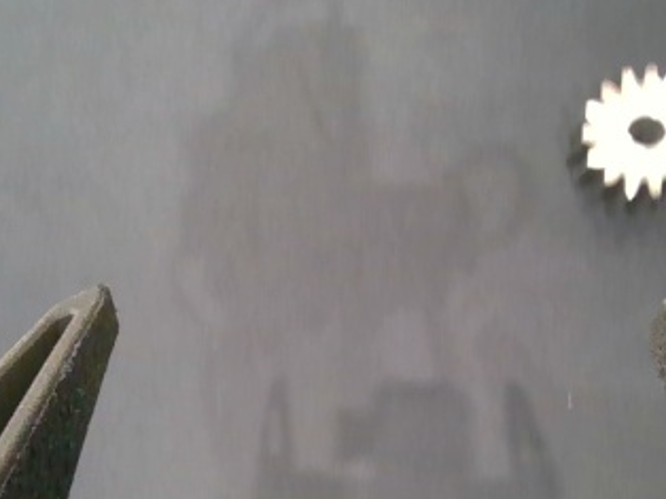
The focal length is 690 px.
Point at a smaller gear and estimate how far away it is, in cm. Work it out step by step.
Pixel: (645, 132)
Opposite edges: (645, 69), (645, 183)
Span in the image = 183 - 69 = 114 px
Actual span ≈ 4.8 cm
Distance = focal length · actual span / span in the image = 690 · 4.8 / 114 = 29.1 cm
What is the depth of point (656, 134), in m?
0.286
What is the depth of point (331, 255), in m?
0.322
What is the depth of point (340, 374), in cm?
32.0
